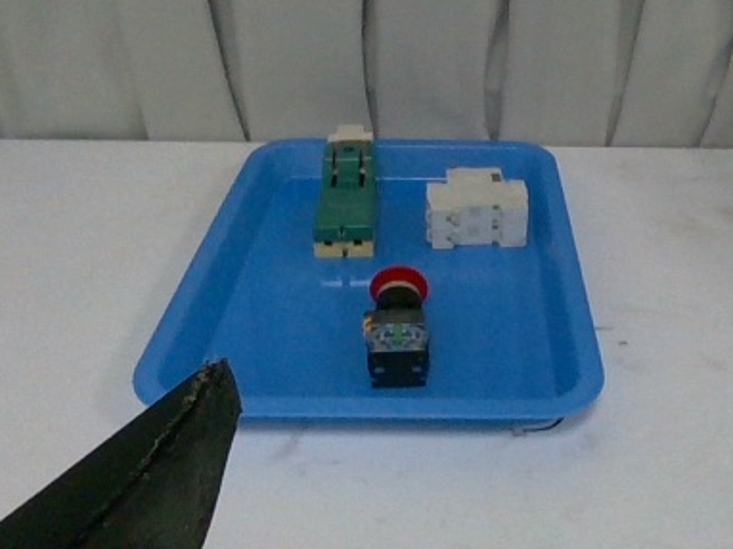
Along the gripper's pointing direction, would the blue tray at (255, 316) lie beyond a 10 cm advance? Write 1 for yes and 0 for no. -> 1
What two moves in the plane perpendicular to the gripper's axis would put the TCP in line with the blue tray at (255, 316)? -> It's 15.0 cm left and 25.2 cm down.
